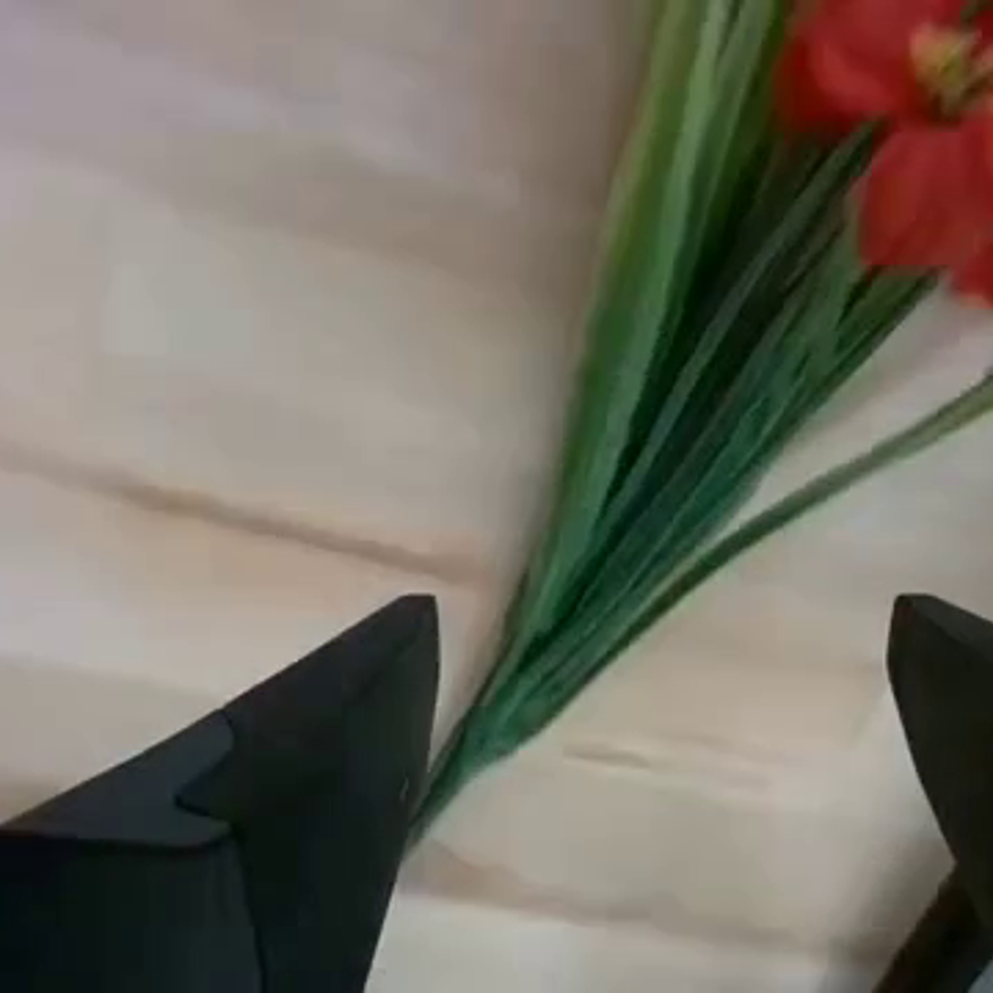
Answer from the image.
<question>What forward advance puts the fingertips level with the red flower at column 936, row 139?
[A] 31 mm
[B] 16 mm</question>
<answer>B</answer>
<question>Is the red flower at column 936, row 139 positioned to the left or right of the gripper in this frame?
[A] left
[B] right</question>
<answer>B</answer>
